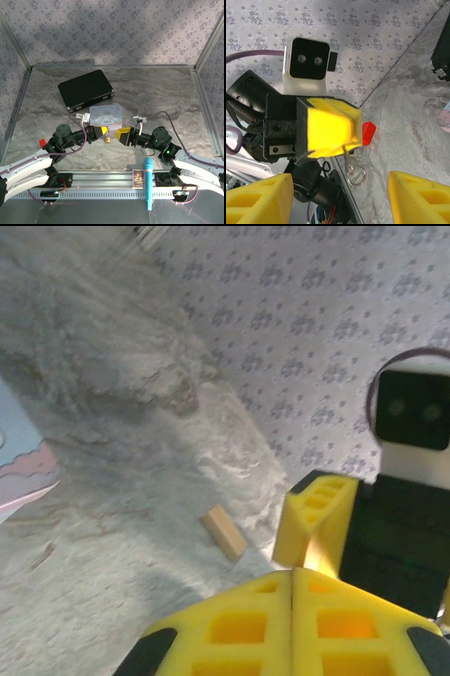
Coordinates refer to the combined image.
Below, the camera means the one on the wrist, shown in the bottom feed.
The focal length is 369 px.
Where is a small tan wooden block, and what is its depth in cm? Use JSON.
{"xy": [225, 532], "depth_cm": 41.5}
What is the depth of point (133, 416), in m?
0.407
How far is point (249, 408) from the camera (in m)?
0.748
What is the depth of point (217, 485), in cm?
48.0
